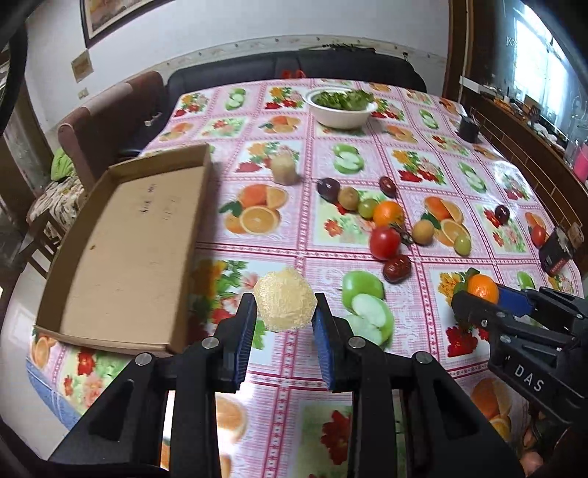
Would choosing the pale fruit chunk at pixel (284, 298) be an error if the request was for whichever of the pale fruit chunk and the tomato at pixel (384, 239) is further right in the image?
yes
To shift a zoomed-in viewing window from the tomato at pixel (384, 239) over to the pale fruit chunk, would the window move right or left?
left
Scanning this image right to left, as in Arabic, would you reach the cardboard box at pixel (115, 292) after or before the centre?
after
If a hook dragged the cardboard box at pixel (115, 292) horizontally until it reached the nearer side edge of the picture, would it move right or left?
left
